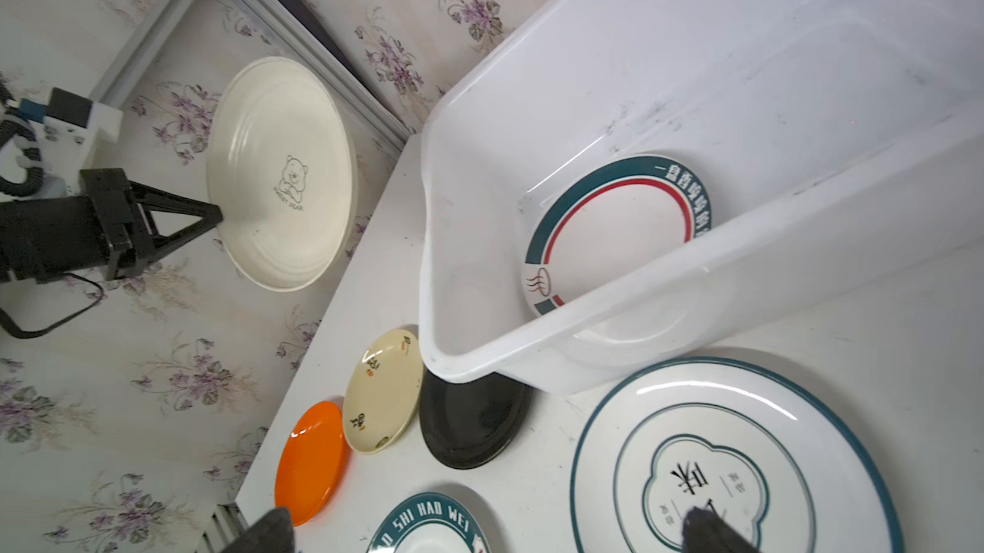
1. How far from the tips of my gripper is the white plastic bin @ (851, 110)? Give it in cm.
40.1 cm
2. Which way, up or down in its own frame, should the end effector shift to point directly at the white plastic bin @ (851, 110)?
Up
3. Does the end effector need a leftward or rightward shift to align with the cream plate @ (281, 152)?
Left
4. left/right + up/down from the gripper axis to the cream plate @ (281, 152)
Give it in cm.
19.4 cm to the left, 3.4 cm up
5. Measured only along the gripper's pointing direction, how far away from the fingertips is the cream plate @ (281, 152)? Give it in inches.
13.8 in
